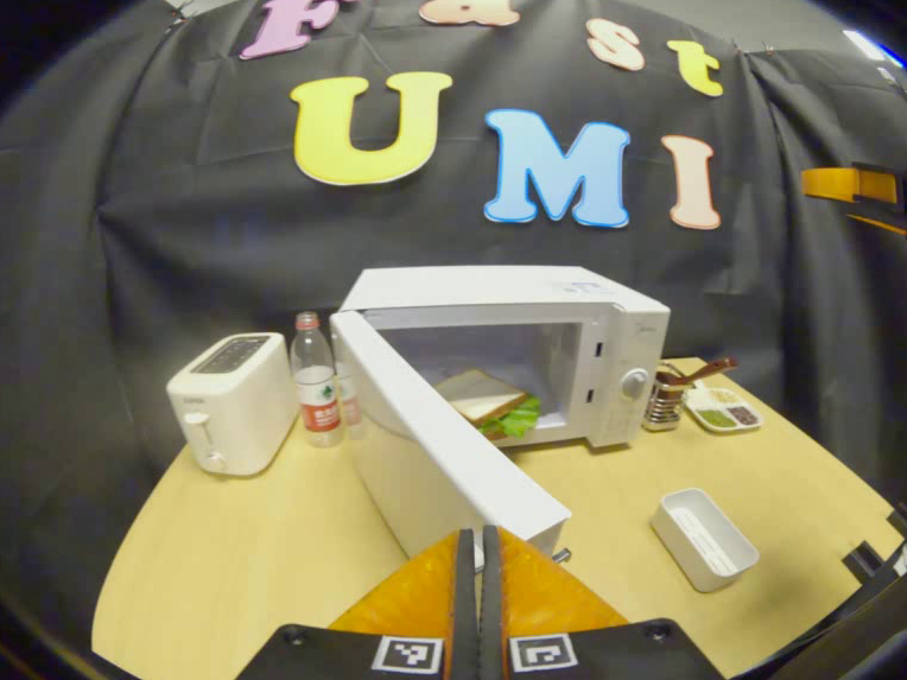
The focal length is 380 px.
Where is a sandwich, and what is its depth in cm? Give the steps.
Location: (500, 410)
Edge pixels: (439, 382), (531, 426)
Apparent size = sqrt((531 - 439)**2 + (426 - 382)**2) = 102 px
Actual size ~ 17.5 cm
Depth = focal length * actual size / apparent size = 380 * 17.5 / 102 = 65.2 cm
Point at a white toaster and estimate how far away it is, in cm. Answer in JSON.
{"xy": [230, 388], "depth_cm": 42.5}
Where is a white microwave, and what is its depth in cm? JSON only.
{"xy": [578, 335], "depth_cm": 52.7}
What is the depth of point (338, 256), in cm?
71.7
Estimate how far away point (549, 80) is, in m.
0.665
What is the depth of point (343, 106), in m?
0.598
